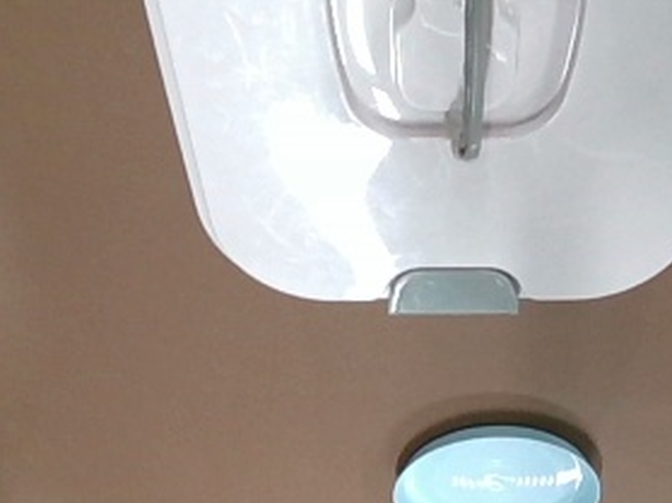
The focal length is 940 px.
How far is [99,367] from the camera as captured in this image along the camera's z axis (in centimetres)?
76.7

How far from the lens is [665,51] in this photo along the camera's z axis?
0.36 m

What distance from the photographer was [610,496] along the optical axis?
84.9 centimetres

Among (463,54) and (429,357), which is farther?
(429,357)

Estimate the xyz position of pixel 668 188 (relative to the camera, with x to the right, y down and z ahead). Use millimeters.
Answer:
(150, -28, 408)

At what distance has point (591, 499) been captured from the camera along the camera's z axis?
2.705ft

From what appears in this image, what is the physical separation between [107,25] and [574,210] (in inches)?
11.71

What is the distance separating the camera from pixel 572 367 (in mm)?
726

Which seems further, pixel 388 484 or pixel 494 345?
pixel 388 484

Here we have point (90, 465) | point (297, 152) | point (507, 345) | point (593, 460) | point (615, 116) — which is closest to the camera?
point (615, 116)

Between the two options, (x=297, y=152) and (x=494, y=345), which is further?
(x=494, y=345)

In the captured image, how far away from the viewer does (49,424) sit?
32.55 inches

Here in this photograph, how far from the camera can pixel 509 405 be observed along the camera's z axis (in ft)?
2.51

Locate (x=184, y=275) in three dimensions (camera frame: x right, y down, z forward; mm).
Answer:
(-108, 18, 691)

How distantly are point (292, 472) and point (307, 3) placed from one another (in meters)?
0.57

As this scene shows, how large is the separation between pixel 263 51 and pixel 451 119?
8.2cm

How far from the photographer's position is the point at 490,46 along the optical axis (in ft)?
1.22

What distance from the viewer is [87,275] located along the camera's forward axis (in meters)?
0.70

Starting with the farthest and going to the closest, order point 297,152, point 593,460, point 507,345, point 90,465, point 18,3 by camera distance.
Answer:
point 90,465 → point 593,460 → point 507,345 → point 18,3 → point 297,152

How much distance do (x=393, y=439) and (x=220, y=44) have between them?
1.649 ft

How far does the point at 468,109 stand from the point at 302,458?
547 millimetres

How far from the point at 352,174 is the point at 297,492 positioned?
528mm

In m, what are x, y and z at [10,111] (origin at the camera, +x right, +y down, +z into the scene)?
(-0.199, -0.086, 0.605)
